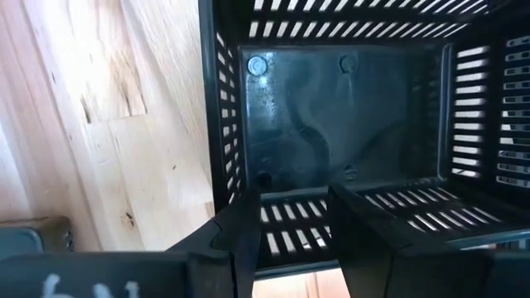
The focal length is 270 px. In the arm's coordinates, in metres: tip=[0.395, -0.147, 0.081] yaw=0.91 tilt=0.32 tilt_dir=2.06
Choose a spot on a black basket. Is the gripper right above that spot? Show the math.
Black basket: pixel (348, 116)
Spot straight below the gripper: (266, 168)
Offset right in the image ≈ 0.060 m
Offset up in the image ≈ 0.038 m
Image right, in the arm's axes = (cos(yaw), sin(yaw)) = (cos(0.91), sin(0.91)) = (0.614, 0.790)
Image up, in the arm's axes = (-sin(yaw), cos(yaw)) = (-0.790, 0.614)
Move = offset right * image right + offset up * image up = 0.060 * (0.614, 0.790) + 0.038 * (-0.790, 0.614) = (0.007, 0.071) m
New position = tip + move = (0.395, -0.147) + (0.007, 0.071) = (0.402, -0.076) m
Length of the move = sqrt(0.007^2 + 0.071^2) = 0.071 m
Lined up (within 0.02 m)? 0.071 >= 0.02, so no
